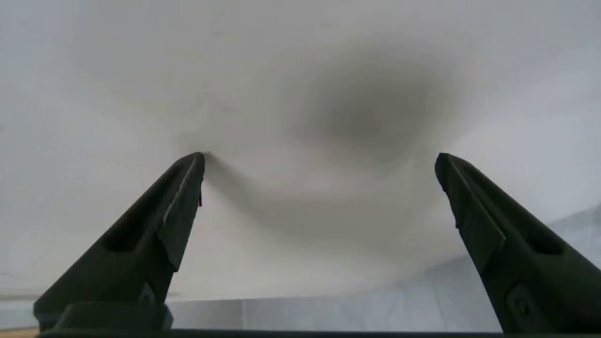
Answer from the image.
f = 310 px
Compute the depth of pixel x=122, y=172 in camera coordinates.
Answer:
17.1cm.
